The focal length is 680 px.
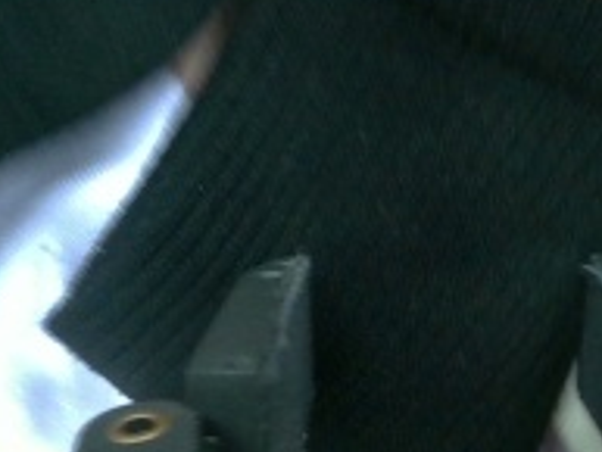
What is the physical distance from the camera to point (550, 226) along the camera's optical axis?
0.095 metres

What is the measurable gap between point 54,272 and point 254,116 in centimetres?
4.0

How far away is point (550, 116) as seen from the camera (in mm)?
97

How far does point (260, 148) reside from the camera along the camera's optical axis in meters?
0.104

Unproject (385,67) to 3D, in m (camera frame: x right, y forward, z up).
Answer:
(0.013, 0.103, 0.024)

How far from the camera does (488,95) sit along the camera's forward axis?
0.099m

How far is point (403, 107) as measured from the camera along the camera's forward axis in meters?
0.102

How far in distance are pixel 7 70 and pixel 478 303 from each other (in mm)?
89

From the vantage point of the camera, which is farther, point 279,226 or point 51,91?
point 51,91

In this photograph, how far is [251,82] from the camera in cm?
10.5

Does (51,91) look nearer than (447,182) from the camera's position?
No

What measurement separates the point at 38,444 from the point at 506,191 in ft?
0.284

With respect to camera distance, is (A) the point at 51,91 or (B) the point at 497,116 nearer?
(B) the point at 497,116

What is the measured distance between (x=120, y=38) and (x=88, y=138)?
1.8 centimetres

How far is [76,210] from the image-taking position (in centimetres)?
11.8

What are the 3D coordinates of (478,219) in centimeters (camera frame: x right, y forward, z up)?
(2.6, 9.7, 0.1)

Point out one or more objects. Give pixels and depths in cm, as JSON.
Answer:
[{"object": "black ribbed knit sock", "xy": [469, 213], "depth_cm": 9.8}]

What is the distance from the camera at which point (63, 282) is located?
0.109 meters
